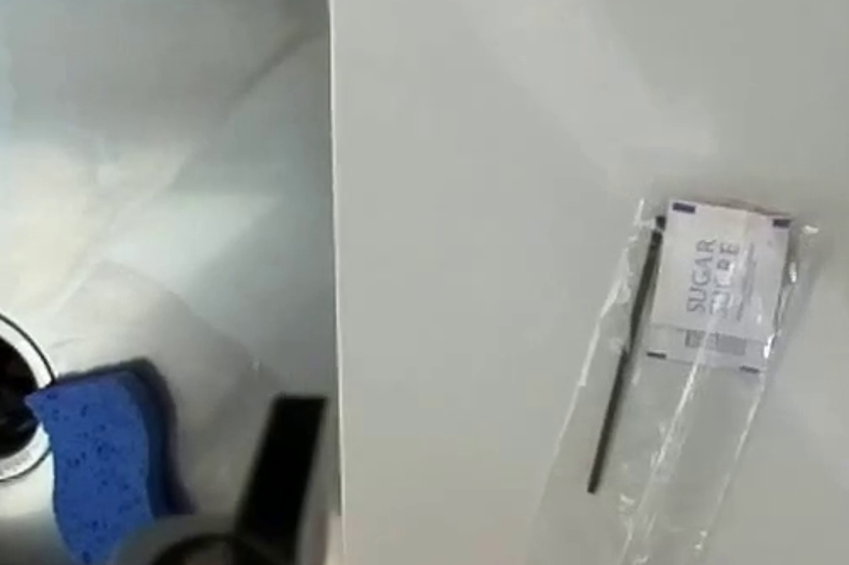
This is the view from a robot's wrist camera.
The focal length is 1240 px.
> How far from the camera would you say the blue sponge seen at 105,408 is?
Approximately 72.2 cm
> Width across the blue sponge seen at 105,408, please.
Approximately 7.1 cm
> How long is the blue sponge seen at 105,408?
Approximately 10.0 cm
